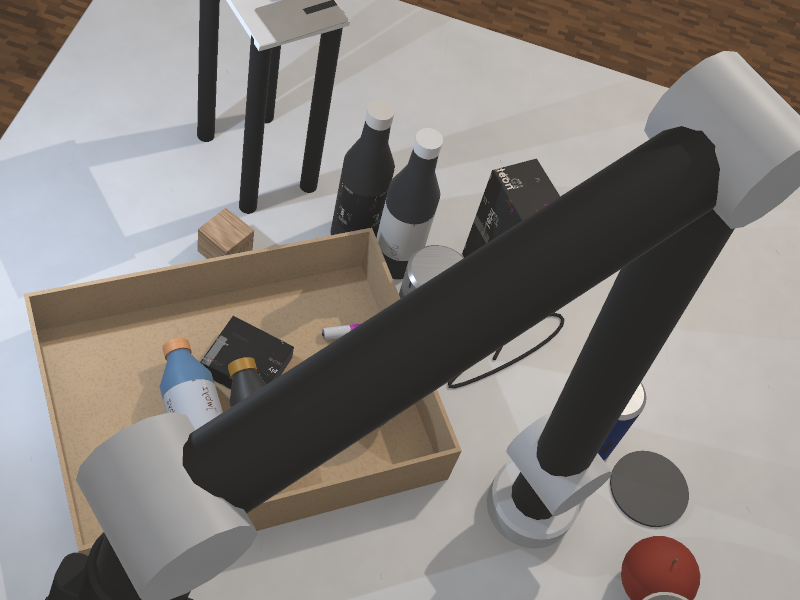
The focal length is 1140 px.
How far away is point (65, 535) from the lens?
116.5cm

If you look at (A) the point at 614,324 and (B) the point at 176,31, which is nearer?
(A) the point at 614,324

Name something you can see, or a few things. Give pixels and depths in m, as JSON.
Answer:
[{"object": "coaster", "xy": [649, 488], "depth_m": 1.299}, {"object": "block", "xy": [224, 236], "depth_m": 1.340}]

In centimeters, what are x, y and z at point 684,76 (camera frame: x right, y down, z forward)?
(17.1, -13.5, 68.5)

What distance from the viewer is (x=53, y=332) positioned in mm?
1284

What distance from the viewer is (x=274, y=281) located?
136.5 cm

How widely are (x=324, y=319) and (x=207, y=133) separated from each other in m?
0.303

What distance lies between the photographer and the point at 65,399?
1243mm

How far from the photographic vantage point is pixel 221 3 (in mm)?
1611

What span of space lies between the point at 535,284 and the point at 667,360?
0.790 meters

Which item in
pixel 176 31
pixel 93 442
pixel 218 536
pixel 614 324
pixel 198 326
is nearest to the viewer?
pixel 218 536

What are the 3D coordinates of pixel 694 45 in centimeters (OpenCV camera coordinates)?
(73.0, -63.1, 281.5)

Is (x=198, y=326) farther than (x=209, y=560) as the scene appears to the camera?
Yes

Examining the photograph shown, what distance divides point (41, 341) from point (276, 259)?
0.280 m

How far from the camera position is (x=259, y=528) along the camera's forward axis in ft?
3.926

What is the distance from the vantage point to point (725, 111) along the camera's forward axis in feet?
2.204

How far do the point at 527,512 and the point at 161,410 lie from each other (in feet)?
1.362

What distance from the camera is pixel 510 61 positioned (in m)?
1.642
